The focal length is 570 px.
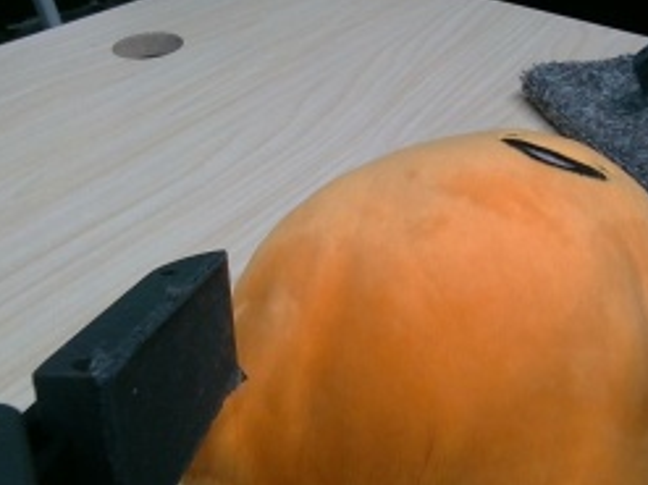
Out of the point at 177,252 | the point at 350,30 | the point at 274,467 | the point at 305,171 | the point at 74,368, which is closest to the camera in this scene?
the point at 74,368

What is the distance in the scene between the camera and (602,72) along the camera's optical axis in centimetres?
34.8

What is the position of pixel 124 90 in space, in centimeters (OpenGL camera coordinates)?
(-12.7, 9.9, -39.5)

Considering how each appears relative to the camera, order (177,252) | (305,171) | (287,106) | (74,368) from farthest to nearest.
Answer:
(287,106)
(305,171)
(177,252)
(74,368)

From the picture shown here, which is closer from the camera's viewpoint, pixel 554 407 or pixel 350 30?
pixel 554 407

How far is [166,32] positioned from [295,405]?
434 millimetres

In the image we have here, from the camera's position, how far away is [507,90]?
1.219ft

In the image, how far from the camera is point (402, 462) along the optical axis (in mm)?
83

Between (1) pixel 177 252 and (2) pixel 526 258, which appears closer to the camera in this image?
(2) pixel 526 258

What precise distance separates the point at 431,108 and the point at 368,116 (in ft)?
0.14

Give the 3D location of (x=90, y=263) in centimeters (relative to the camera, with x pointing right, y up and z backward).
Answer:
(-10.2, -0.9, -27.2)

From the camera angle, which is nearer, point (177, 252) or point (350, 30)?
point (177, 252)

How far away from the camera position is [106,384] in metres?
0.07

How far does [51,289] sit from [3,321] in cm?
2.0

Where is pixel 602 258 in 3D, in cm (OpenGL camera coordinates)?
(4.6, -0.3, -8.9)

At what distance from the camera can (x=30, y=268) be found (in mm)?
272

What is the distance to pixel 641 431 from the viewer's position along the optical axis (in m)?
0.08

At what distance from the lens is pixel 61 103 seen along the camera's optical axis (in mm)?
385

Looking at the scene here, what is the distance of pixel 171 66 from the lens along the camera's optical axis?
1.377ft

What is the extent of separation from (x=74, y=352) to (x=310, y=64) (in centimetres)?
37.2

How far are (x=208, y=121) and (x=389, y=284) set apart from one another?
11.52 inches

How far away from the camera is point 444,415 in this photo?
0.08 metres

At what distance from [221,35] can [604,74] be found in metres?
0.29
